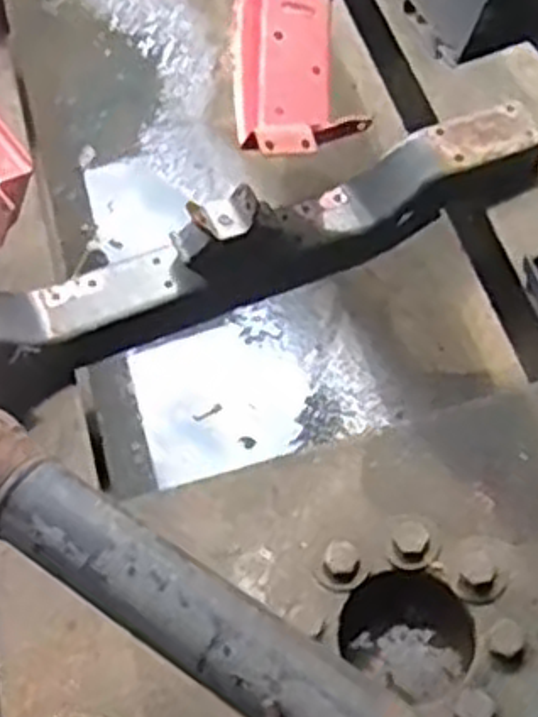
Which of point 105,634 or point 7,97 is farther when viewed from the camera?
point 7,97

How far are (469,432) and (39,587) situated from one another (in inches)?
18.33

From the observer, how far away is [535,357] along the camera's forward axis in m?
1.150

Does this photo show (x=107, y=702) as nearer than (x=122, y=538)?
No

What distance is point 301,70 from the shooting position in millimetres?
1131

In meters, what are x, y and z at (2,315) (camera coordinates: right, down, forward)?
(-0.279, -0.045, 1.091)

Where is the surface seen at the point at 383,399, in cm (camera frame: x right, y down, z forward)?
(16.9, 6.2, 150.0)

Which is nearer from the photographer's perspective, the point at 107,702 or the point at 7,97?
the point at 107,702

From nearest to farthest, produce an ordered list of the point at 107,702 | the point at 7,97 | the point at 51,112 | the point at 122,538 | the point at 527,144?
the point at 122,538 < the point at 107,702 < the point at 527,144 < the point at 7,97 < the point at 51,112

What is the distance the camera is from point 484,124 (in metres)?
1.206

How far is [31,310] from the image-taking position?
110.1cm

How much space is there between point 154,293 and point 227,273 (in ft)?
0.280

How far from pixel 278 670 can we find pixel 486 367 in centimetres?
94.2

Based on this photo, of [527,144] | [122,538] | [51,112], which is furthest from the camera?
[51,112]

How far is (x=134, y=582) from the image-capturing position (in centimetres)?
66.0

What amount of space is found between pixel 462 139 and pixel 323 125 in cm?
18.2

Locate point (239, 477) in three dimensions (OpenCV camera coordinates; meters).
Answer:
(-0.031, 0.127, 1.084)

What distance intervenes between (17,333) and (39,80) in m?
0.981

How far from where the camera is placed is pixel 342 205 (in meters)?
1.194

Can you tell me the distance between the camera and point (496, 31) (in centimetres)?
94.5

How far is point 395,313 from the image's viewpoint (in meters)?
1.561

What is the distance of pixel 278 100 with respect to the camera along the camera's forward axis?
3.665ft

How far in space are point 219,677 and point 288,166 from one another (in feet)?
3.973
